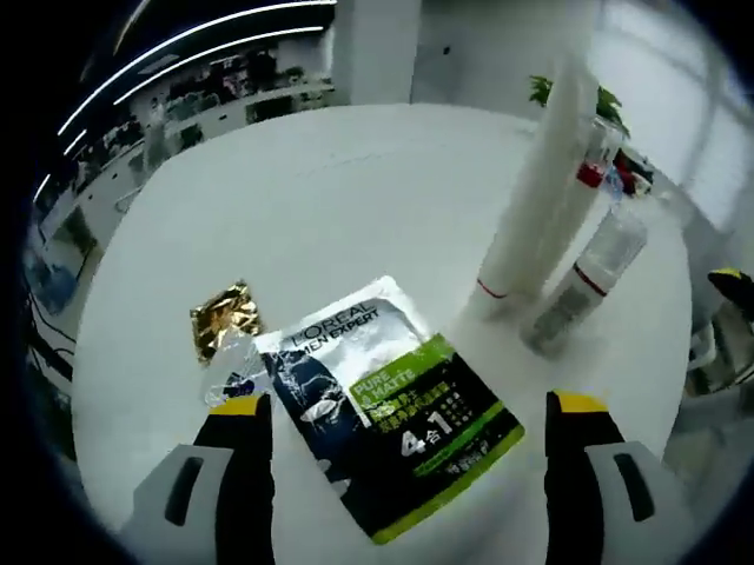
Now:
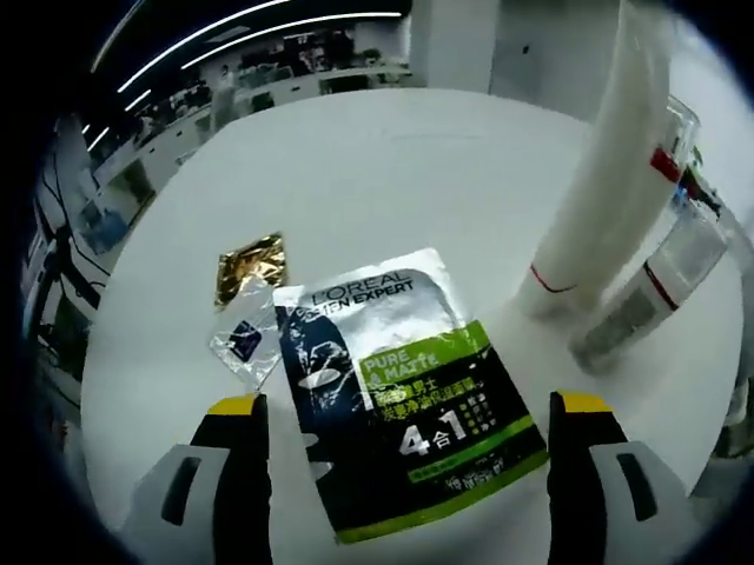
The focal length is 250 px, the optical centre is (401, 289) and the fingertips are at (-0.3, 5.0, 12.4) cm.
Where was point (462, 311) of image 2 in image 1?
[424, 327]
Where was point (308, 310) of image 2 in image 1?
[291, 352]
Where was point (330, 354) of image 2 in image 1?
[322, 388]
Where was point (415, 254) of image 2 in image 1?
[374, 284]
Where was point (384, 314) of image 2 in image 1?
[360, 344]
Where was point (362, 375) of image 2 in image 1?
[354, 399]
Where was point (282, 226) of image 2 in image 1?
[241, 272]
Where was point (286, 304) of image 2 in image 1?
[270, 350]
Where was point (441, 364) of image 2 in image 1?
[417, 376]
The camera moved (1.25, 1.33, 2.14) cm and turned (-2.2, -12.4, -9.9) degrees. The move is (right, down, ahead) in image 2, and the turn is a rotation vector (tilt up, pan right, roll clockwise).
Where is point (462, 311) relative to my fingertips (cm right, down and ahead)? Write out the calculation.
Match in image 1: (424, 327)
Lens distortion: small
Without the rotation = (424, 327) rotated by (2.2, 12.4, 9.9) degrees = (474, 327)
Shift in y = 327 - 311 = 16 px
Pixels from centre = 327 - 289 = 38 px
Depth = (focal length * move down - pixels from centre * move ahead) / shift = (250 * 1.33 - 38 * 2.14) / 16 = (332.5 - 81.32) / 16 = 251.18 / 16 = 15.7 cm
Right of the camera = (x - centre x) * depth / focal length = (462 - 401) * 15.7 / 250 = 3.8 cm
Down from the camera = (y - centre y) * depth / focal length = (311 - 289) * 15.7 / 250 = 1.4 cm
From the fingertips = (right, down, depth) - fingertips = (3.8, 1.4, 15.7) - (-0.3, 5.0, 12.4) = (4.1, -3.6, 3.3) cm
Between the fingers? no
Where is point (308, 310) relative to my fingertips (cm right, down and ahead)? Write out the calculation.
Match in image 1: (291, 352)
Lens distortion: too large to triangulate
Depth ≈ 15.1 cm
Right of the camera ≈ -5.9 cm
Down from the camera ≈ 1.3 cm
From the fingertips = (right, down, depth) - fingertips = (-5.9, 1.3, 15.1) - (-0.3, 5.0, 12.4) = (-5.6, -3.7, 2.7) cm
Between the fingers? no
